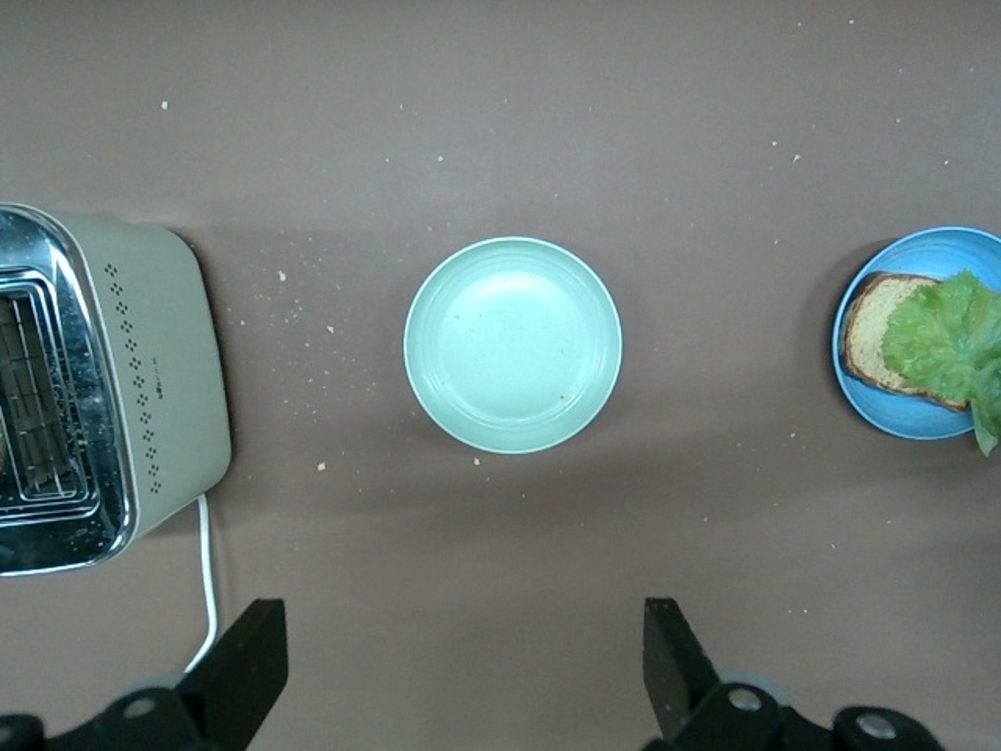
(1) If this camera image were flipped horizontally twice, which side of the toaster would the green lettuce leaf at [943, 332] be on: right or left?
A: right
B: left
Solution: A: right
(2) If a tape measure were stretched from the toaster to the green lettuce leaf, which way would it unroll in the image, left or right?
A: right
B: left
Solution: A: right
